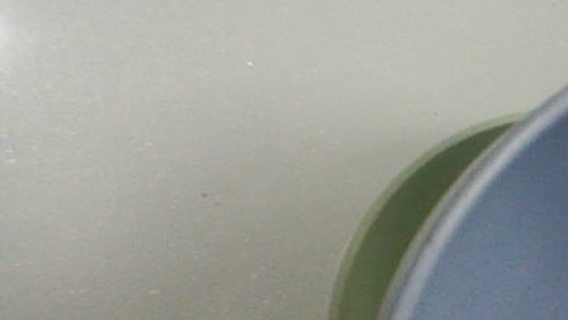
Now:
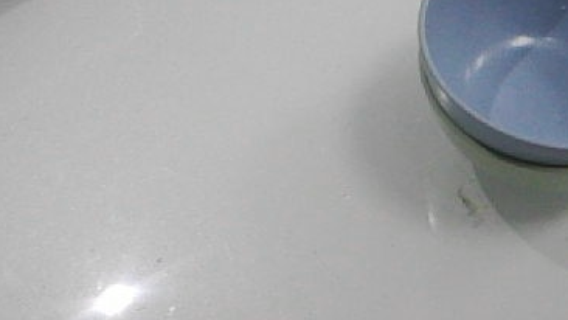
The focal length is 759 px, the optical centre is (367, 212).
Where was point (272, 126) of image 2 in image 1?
[85, 314]
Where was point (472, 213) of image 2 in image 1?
out of view
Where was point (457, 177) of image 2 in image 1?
out of view
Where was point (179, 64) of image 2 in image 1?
out of view
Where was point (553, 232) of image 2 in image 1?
out of view
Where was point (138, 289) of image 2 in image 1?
out of view
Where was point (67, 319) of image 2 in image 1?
out of view
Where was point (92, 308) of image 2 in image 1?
out of view
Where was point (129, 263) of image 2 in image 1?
out of view
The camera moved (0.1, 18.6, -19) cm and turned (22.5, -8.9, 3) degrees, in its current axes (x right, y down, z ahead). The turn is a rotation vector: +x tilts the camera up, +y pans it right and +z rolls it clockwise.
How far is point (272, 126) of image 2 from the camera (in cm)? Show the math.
Same point in image 1: (85, 314)
Lens distortion: small
With the camera's turn undone = (85, 314) rotated by (-22.5, 8.9, -3) degrees = (198, 654)
Parallax in y = 654 - 126 = 528 px
Pixels from centre = 654 - 212 = 442 px
Depth = (focal length × move down - pixels from centre × move ahead) / parallax = (759 × 18.6 - 442 × (-19)) / 528 = (14117.4 - (-8398)) / 528 = 22515.4 / 528 = 42.6 cm
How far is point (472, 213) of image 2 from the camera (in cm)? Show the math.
Same point in image 1: out of view, so can't triangulate
Estimated depth ≈ 39.1 cm
